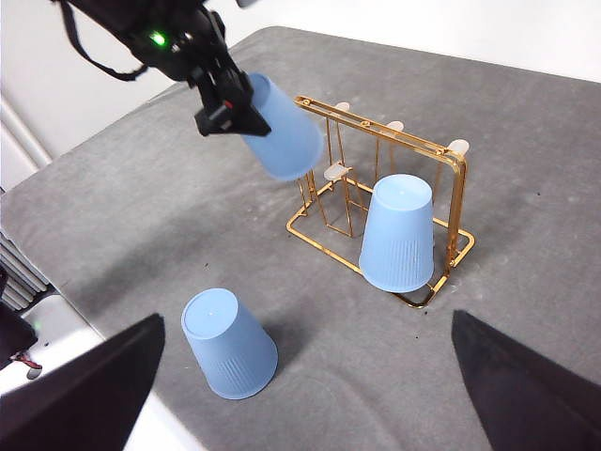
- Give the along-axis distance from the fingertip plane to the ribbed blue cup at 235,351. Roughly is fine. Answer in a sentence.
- The approach-axis offset between the TCP and the ribbed blue cup at 235,351 is 0.23 m.
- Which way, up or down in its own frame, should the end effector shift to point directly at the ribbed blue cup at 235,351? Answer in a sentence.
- To aim directly at the ribbed blue cup at 235,351, the end effector must shift, in its own frame, down.
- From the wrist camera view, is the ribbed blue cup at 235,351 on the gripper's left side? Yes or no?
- yes
